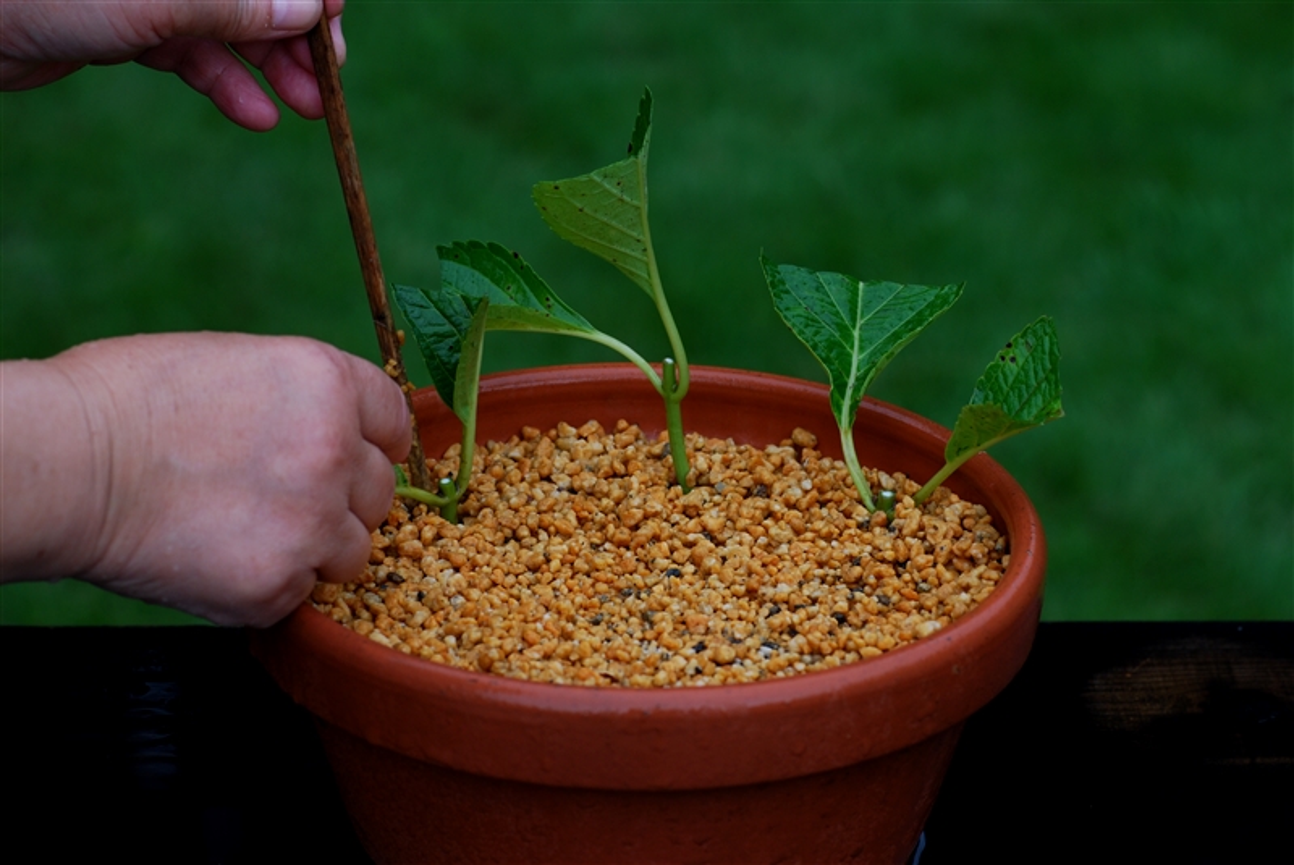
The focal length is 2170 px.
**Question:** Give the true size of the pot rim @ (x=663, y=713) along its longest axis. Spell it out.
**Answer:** two hundred twenty-four millimetres

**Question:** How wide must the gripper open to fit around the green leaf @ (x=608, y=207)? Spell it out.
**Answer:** thirty-nine millimetres

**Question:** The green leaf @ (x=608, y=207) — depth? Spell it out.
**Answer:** seven hundred sixty millimetres

